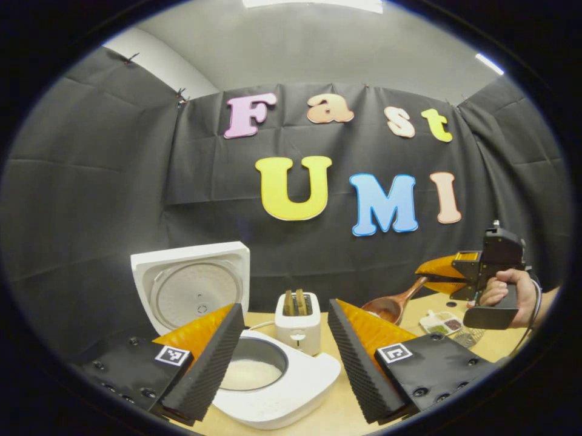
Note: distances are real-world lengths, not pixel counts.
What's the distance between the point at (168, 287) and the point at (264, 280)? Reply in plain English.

Straight-line distance, the point at (168, 287) to the point at (264, 280): 24.8 inches.

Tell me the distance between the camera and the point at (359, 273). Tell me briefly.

The point at (359, 273) sits 33.8 inches from the camera.

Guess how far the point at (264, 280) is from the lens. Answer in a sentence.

By my estimate, the point at (264, 280) is 34.9 inches from the camera.

